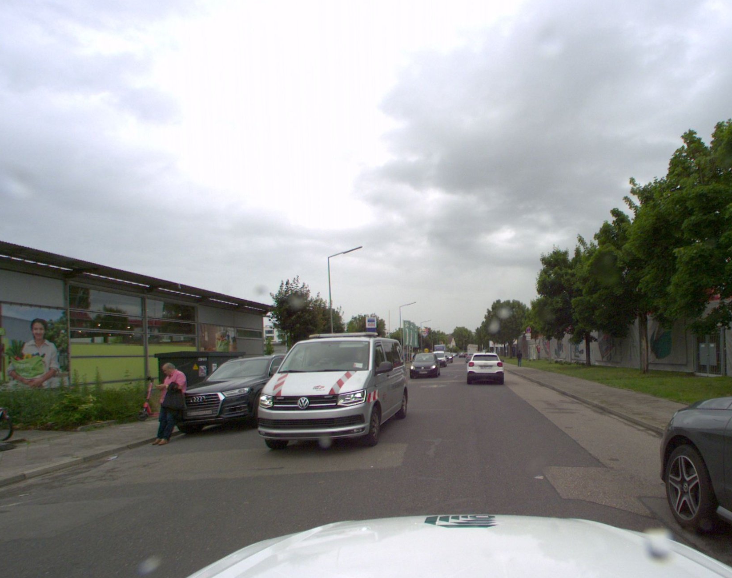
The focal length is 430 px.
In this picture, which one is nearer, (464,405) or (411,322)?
(464,405)

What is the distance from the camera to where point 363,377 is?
25.1 feet

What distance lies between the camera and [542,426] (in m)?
8.03

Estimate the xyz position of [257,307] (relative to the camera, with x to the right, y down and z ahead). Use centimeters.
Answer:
(-663, 132, 3028)

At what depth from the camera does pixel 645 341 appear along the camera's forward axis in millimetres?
19210

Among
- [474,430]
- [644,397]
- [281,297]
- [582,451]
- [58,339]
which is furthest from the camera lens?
[281,297]

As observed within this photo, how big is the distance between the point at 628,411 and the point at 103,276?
63.0 ft

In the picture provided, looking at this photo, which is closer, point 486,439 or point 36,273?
point 486,439

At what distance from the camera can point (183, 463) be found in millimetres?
7175

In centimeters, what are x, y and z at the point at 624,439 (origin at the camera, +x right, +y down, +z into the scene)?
(456, 259, 662)

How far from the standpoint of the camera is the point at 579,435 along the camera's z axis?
7.03 m

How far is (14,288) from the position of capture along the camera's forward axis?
16354mm

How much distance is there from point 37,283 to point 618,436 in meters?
18.5

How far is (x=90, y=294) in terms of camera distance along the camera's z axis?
2236 centimetres

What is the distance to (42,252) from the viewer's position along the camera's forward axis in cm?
1544

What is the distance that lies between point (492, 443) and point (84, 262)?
50.8 feet

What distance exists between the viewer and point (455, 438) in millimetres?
7226

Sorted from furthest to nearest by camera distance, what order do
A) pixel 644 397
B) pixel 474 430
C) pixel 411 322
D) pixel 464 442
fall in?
pixel 411 322 > pixel 644 397 > pixel 474 430 > pixel 464 442

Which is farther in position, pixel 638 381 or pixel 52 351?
pixel 52 351

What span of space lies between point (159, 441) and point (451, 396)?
8.50 m

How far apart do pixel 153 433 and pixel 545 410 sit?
31.1ft

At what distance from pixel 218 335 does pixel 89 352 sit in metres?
8.46

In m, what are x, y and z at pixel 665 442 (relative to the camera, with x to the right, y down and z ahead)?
(2.91, 1.44, 3.56)
